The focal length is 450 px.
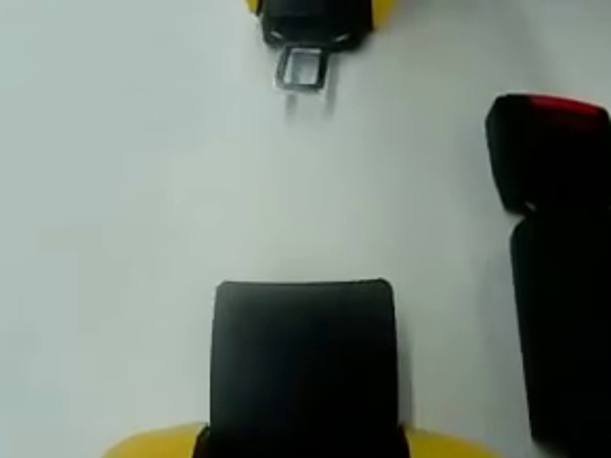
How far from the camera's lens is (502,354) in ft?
0.448

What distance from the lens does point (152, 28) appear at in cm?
22.7

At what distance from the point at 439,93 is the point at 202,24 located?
133mm

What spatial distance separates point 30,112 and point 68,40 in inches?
2.37

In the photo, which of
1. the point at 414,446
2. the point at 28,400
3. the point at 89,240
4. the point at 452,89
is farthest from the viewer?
the point at 452,89

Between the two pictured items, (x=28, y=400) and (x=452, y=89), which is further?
(x=452, y=89)

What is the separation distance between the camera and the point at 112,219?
0.167 m

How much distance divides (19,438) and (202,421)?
0.237 ft

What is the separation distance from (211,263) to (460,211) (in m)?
0.095

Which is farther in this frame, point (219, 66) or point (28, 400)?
point (219, 66)

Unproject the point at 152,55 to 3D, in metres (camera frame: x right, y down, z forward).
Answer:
(-0.081, -0.091, 0.214)

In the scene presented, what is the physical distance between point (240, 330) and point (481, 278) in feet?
0.292

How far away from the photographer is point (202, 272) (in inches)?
6.10

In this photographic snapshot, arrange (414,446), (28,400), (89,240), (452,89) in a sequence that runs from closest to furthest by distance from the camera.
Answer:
(414,446)
(28,400)
(89,240)
(452,89)

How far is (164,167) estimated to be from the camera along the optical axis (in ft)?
0.584

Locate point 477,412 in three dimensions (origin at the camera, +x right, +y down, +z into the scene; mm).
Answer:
(55, 59, 128)

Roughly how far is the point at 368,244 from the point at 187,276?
65 millimetres

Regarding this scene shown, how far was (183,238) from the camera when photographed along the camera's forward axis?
162mm

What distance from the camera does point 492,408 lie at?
0.421 ft

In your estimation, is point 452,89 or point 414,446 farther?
point 452,89

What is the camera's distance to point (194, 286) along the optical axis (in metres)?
0.152

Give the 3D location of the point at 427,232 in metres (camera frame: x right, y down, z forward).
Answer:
(0.044, 0.001, 0.159)

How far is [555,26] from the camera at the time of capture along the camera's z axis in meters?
0.220
